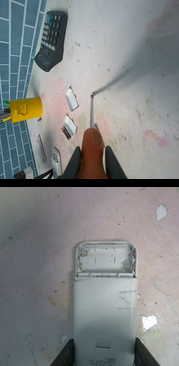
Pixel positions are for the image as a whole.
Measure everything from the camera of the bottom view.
Question: Is the white remote control located at (104, 303) at a distance of less than 50 mm from the tips of the gripper fingers?
(A) No (B) Yes
Answer: B

